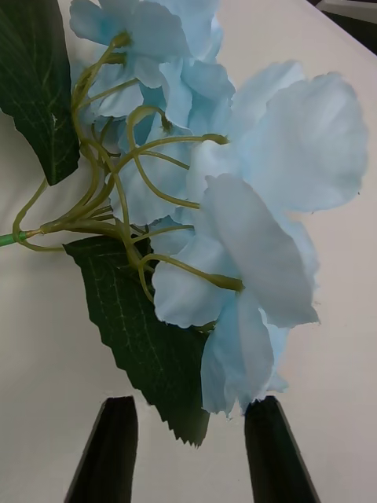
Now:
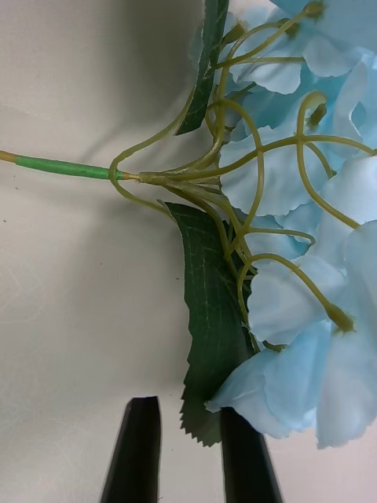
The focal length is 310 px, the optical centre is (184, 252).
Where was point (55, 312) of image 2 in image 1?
[18, 367]
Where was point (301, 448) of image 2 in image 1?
[297, 411]
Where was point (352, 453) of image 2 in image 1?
[349, 399]
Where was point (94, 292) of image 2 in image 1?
[47, 339]
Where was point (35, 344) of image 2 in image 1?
[10, 400]
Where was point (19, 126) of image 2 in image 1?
out of view
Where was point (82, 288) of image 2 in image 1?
[35, 338]
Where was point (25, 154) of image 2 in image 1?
out of view
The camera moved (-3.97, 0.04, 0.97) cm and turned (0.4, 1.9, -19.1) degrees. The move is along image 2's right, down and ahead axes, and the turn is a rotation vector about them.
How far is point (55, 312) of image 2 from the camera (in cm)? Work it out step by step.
Match in image 1: (18, 367)
Lens distortion: small
Corrected for the turn = (18, 367) rotated by (-0.4, -1.9, 19.1) degrees = (-25, 308)
Shift in x = -25 - 55 = -80 px
Pixels from centre = -25 - 184 = -209 px
Depth = (focal length * move right - pixels from centre * move ahead) / shift = (310 * (-3.97) - (-209) * 0.97) / (-80) = (-1230.7 - (-202.73)) / (-80) = -1027.97 / (-80) = 12.8 cm
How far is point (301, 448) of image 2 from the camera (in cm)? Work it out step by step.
Match in image 1: (297, 411)
Lens distortion: small
Corrected for the turn = (297, 411) rotated by (-0.4, -1.9, 19.1) degrees = (228, 439)
Shift in x = 228 - 301 = -73 px
Pixels from centre = 228 - 184 = 44 px
Depth = (focal length * move right - pixels from centre * move ahead) / shift = (310 * (-3.97) - 44 * 0.97) / (-73) = (-1230.7 - 42.68) / (-73) = -1273.38 / (-73) = 17.4 cm
